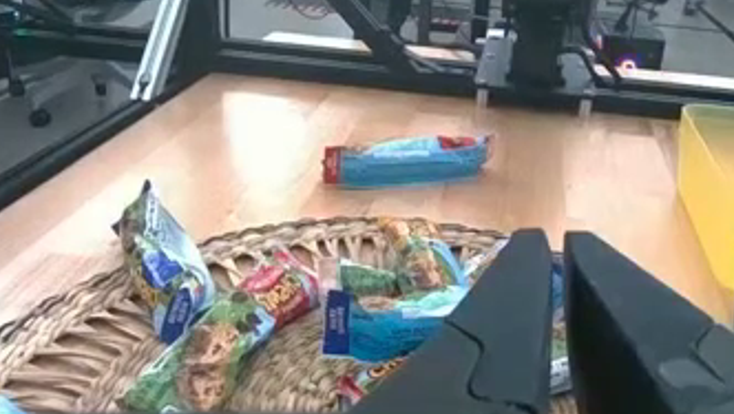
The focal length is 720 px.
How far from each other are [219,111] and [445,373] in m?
0.657

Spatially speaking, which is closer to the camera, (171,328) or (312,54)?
(171,328)

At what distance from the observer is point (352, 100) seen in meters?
0.735

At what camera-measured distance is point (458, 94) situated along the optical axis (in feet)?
2.491

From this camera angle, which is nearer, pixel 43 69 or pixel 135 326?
pixel 135 326

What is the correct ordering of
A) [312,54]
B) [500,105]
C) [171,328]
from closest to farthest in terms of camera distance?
[171,328] → [500,105] → [312,54]

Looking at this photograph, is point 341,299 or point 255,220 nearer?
point 341,299

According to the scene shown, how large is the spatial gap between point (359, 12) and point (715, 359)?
0.718 metres

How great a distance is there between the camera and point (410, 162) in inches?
21.67

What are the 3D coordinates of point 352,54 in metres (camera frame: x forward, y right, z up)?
(0.799, -0.014, 0.171)

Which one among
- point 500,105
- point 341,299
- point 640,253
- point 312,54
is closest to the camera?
point 341,299

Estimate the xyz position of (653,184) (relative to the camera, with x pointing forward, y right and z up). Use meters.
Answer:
(0.567, 0.239, 0.018)

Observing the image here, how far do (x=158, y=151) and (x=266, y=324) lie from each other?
11.07 inches

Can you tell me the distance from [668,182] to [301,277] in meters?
0.342

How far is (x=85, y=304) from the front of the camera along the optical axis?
41.1cm

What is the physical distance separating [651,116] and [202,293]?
1.703ft

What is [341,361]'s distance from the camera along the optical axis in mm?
354

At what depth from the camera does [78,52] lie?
0.837 m

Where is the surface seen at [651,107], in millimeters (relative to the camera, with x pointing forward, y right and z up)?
(713, 301, 105)

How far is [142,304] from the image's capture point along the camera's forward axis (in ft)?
1.348

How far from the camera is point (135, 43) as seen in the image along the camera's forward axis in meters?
0.824

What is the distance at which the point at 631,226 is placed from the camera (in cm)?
50.4

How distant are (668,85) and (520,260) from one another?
75.2 cm
